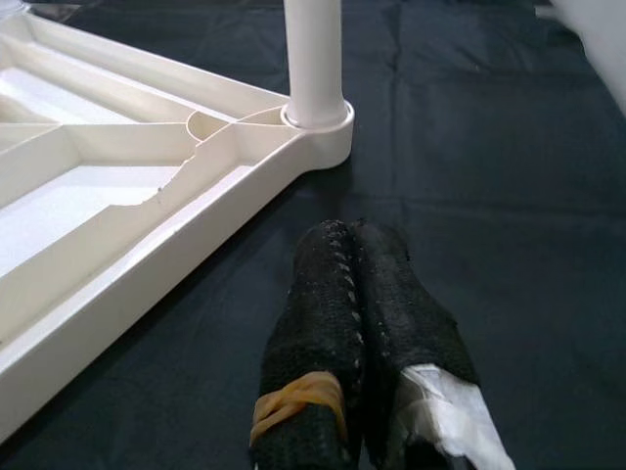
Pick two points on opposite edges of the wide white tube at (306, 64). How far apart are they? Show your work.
Real size ≈ 3.4 cm
Endpoints: (288, 64), (340, 64)
Size in the image = 340 − 288 = 52 px
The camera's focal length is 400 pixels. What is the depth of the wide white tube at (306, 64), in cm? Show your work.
Distance = focal length × real size ÷ size in the image = 400 × 3.4 ÷ 52 = 26.2 cm
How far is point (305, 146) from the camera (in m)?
0.282
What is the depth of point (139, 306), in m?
0.207
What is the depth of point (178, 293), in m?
0.226
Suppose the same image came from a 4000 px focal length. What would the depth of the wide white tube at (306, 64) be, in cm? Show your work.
Distance = focal length × real size ÷ size in the image = 4000 × 3.4 ÷ 52 = 261.5 cm
